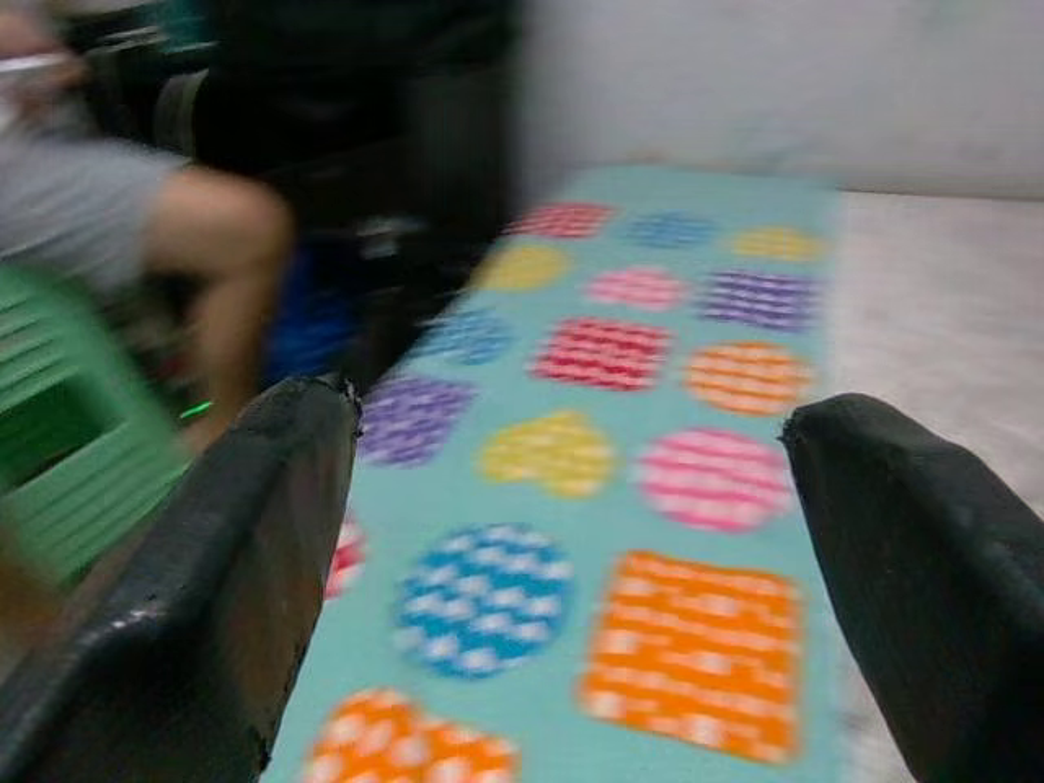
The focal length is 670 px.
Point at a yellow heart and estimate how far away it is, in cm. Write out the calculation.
Position in the image: (560, 452)
Edges: (493, 436), (612, 463)
Apparent size = √((612 − 493)² + (463 − 436)²) = 122 px
Physical size ≈ 11.9 cm
Distance = focal length × physical size ÷ apparent size = 670 × 11.9 ÷ 122 = 65.4 cm
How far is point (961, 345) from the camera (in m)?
0.731
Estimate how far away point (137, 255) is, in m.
0.871
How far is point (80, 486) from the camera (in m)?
0.939
